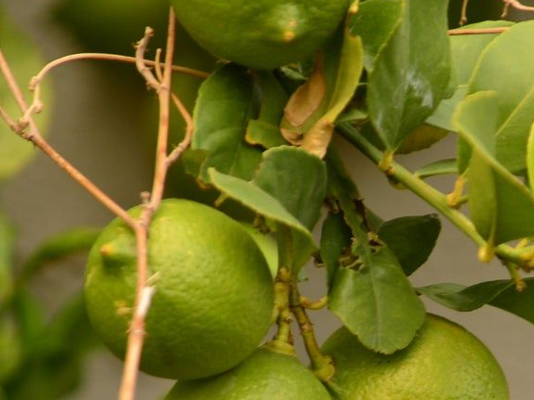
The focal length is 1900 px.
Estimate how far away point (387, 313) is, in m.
0.597
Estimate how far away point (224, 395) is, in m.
0.584
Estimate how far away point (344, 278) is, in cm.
60.0
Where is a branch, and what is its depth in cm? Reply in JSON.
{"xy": [134, 337], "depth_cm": 53.5}
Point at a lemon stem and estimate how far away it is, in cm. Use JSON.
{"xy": [309, 338], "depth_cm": 61.5}
